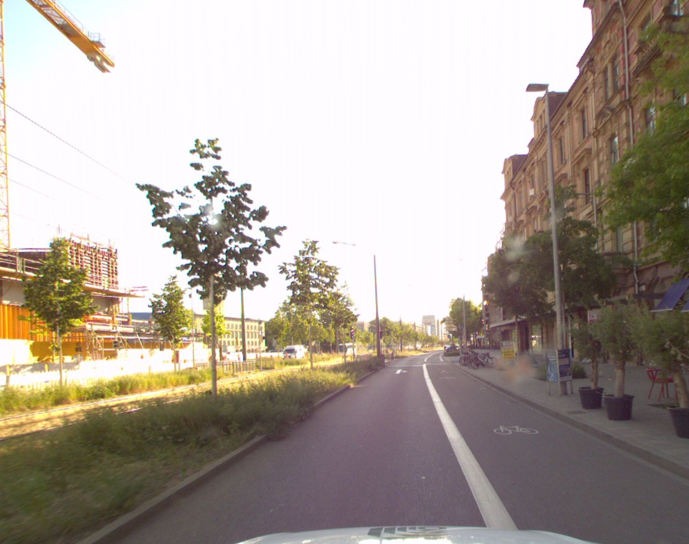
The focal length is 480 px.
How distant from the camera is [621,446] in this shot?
642cm

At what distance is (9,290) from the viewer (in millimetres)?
37787

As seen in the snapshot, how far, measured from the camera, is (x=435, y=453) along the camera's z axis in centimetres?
654

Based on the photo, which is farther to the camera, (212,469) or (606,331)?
(606,331)

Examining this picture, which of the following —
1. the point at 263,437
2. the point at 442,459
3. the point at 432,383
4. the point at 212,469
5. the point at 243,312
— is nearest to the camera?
the point at 212,469

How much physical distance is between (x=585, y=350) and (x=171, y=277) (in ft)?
86.0

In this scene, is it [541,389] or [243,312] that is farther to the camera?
[243,312]

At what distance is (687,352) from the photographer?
665cm

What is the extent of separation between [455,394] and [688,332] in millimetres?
8991

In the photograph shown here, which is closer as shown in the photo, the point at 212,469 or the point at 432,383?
the point at 212,469

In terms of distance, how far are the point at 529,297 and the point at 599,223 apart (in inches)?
676

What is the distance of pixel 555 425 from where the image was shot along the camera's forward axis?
8.50m

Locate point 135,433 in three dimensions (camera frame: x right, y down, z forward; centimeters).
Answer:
(-323, 252, 768)

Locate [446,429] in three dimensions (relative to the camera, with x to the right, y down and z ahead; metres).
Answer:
(1.93, 2.89, 8.54)

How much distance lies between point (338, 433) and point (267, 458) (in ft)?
6.86

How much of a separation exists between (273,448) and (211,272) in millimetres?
4083

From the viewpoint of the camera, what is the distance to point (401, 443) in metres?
7.34

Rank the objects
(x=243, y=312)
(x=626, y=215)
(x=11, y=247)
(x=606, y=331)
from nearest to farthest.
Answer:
(x=606, y=331) → (x=626, y=215) → (x=243, y=312) → (x=11, y=247)

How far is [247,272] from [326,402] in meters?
5.07

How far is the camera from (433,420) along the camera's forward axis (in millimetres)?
9771

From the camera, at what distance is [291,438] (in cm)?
809

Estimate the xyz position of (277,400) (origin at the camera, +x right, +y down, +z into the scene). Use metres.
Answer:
(-1.39, 2.75, 10.32)

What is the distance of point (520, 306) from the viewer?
1020 inches
